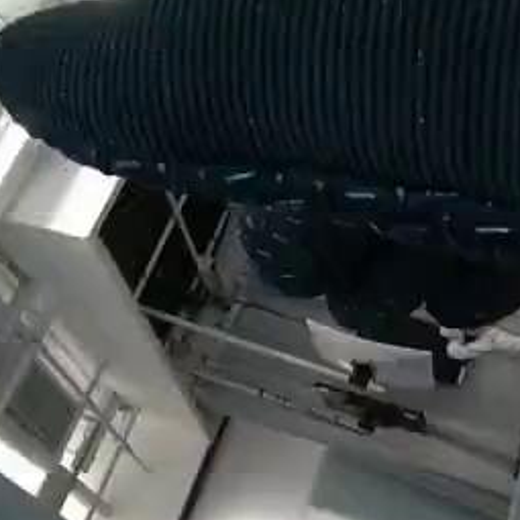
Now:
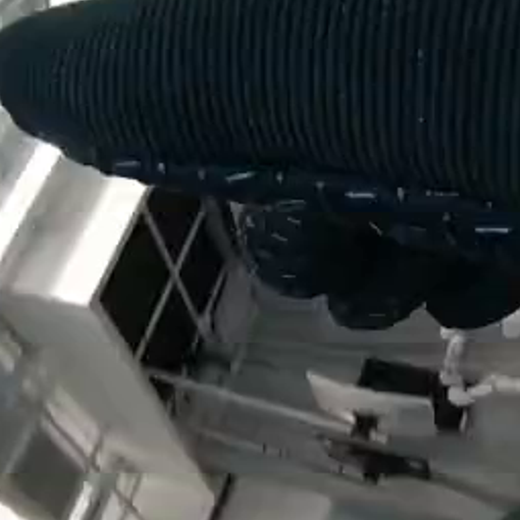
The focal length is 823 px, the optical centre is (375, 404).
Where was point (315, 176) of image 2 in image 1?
on the gripper
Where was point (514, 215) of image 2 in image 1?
on the gripper
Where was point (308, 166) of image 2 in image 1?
on the gripper
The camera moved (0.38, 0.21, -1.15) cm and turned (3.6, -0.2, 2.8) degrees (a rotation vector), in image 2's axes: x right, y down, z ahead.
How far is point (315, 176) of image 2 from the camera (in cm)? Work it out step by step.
Match in image 1: it moves with the camera, so can't triangulate
Estimated depth: about 9.0 cm
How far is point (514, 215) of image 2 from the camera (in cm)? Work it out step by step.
Match in image 1: it moves with the camera, so can't triangulate
Estimated depth: about 8.4 cm
